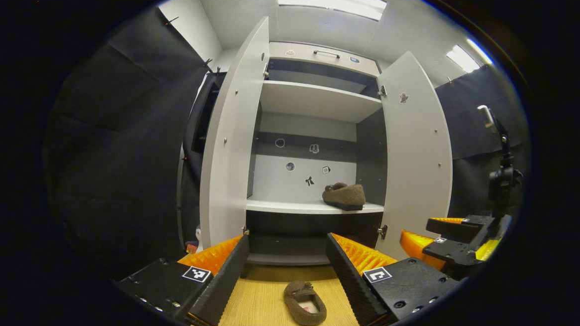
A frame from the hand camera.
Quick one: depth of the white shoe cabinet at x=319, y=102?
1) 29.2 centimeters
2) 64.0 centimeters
2) 64.0 centimeters
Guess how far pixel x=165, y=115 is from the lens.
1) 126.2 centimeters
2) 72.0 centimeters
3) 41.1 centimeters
2) 72.0 centimeters
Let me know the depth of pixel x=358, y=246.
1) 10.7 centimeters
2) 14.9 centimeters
1) 10.7 centimeters
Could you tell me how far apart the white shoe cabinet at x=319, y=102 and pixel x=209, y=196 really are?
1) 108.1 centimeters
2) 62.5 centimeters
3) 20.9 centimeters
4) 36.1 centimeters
2) 62.5 centimeters
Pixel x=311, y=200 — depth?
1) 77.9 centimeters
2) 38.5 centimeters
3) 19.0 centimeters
1) 77.9 centimeters
